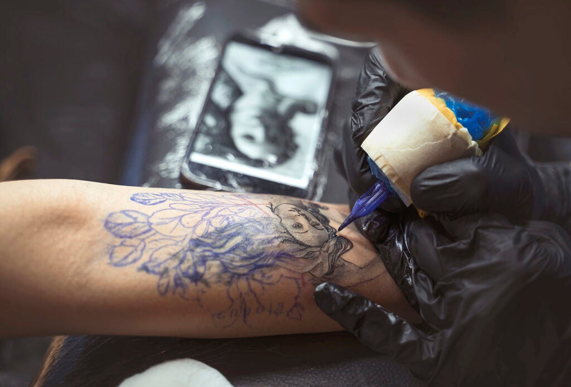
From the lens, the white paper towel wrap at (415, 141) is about 40.5 centimeters away.
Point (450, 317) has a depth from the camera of 41.8 centimeters.
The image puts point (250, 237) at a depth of 43.4 centimeters.
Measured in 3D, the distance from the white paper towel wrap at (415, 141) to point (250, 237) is 12.0 centimeters.
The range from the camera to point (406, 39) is 34.1 centimeters.
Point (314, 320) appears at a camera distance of 44.0 centimeters.
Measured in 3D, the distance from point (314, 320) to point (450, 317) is 8.6 centimeters.
